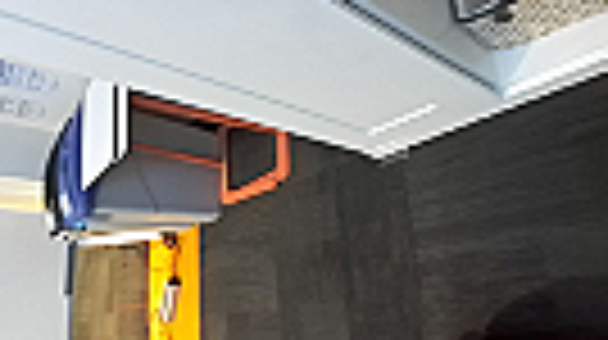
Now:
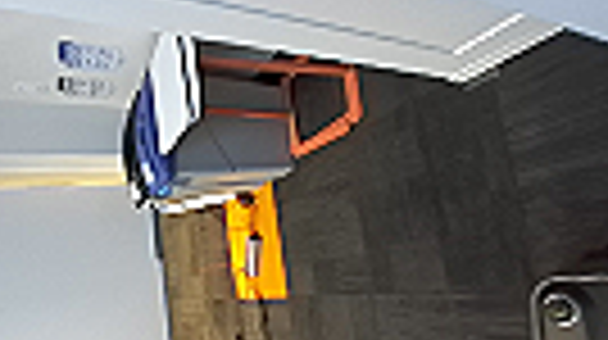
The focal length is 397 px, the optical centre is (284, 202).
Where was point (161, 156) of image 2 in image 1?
[80, 190]
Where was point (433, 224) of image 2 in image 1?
[342, 288]
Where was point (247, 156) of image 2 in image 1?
[173, 198]
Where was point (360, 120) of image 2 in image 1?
[287, 178]
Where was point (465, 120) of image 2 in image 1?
[378, 193]
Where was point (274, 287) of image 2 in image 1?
[188, 336]
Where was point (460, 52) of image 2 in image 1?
[374, 133]
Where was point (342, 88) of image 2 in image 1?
[274, 145]
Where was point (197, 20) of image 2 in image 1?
[116, 70]
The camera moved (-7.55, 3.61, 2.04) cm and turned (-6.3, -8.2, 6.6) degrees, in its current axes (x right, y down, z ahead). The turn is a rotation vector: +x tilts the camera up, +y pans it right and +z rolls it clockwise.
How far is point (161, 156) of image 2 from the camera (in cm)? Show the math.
Match in image 1: (80, 190)
Lens distortion: small
Without the rotation = (80, 190) rotated by (6.3, 8.2, -6.6) degrees = (144, 167)
Shift in x = 144 − 161 = -17 px
Pixels from centre = 144 − 284 = -140 px
Depth = (focal length × move right − pixels from centre × move ahead) ÷ shift = (397 × (-7.55) − (-140) × 2.04) ÷ (-17) = (-2997.35 − (-285.6)) ÷ (-17) = -2711.75 ÷ (-17) = 159.5 cm
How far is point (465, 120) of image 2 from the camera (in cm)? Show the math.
Match in image 1: (378, 193)
Lens distortion: small
Without the rotation = (378, 193) rotated by (6.3, 8.2, -6.6) degrees = (437, 133)
Shift in x = 437 − 465 = -28 px
Pixels from centre = 437 − 284 = 153 px
Depth = (focal length × move right − pixels from centre × move ahead) ÷ shift = (397 × (-7.55) − 153 × 2.04) ÷ (-28) = (-2997.35 − 312.12) ÷ (-28) = -3309.47 ÷ (-28) = 118.2 cm
